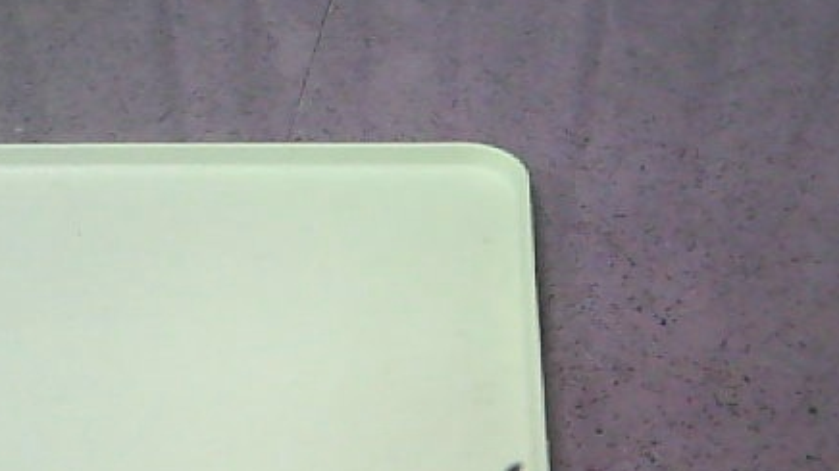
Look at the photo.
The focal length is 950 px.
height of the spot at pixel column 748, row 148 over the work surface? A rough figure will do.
0 cm
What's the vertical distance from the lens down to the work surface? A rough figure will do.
27 cm
